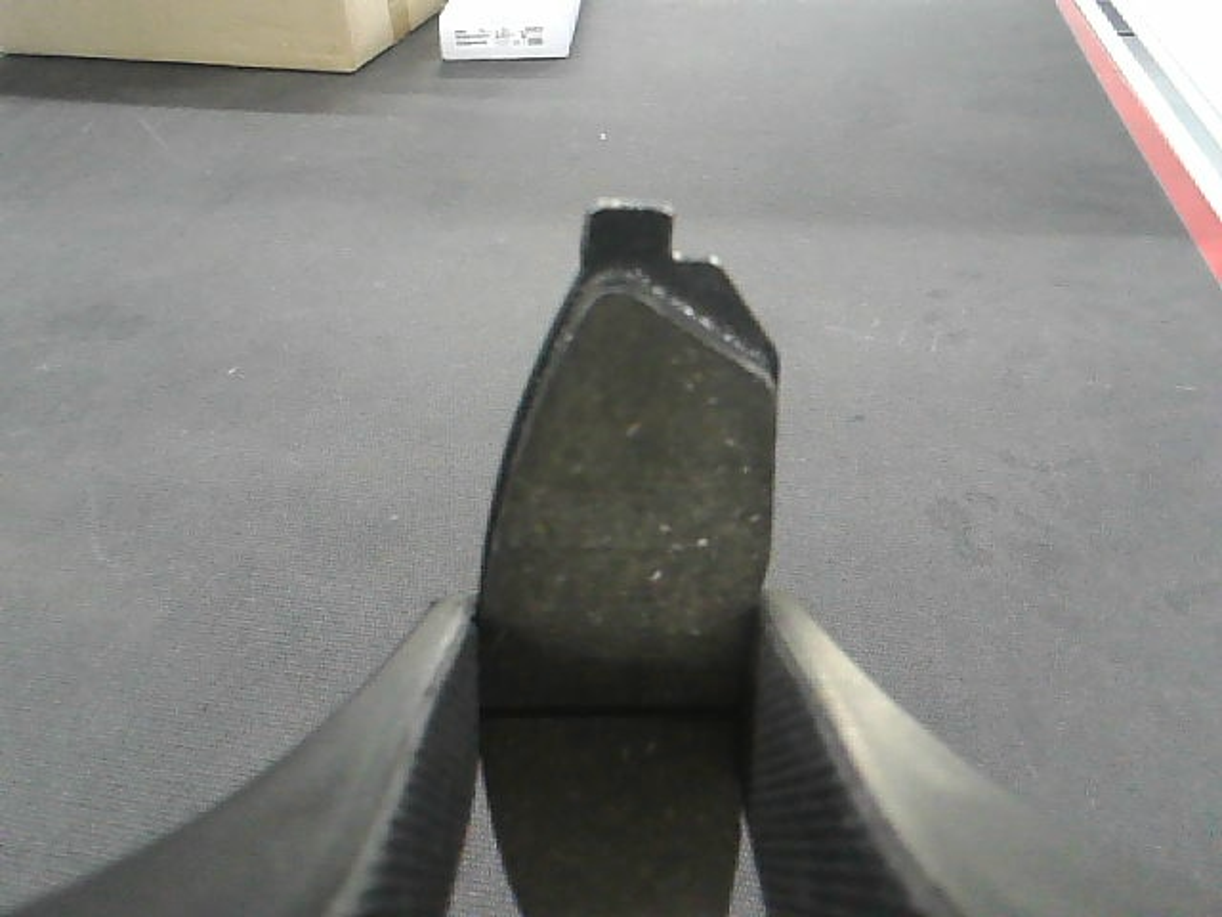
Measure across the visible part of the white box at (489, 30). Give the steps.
Real size ≈ 14.4 cm
Opposite edges: (440, 30), (573, 30)
Size in the image = 573 - 440 = 133 px
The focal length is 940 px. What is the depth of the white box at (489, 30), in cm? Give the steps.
Depth = focal length * real size / size in the image = 940 * 14.4 / 133 = 101.8 cm
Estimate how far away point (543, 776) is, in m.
0.124
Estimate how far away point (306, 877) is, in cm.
6.6
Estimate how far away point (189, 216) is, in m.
0.755
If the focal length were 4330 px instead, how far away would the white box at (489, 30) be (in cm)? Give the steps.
Depth = focal length * real size / size in the image = 4330 * 14.4 / 133 = 468.8 cm
